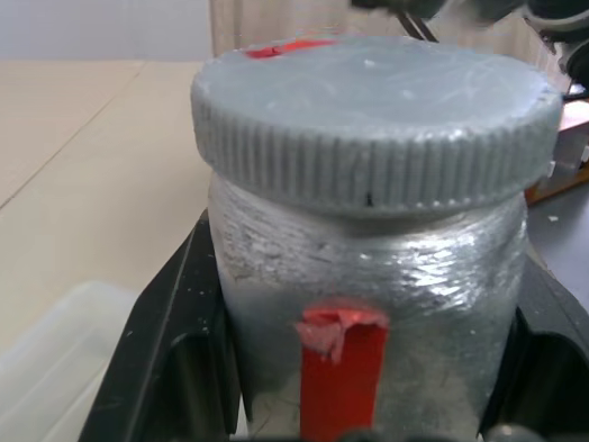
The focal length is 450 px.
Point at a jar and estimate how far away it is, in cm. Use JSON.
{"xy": [399, 229], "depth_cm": 5.4}
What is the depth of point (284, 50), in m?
0.073
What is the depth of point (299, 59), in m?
0.069
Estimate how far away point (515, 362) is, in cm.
6.3
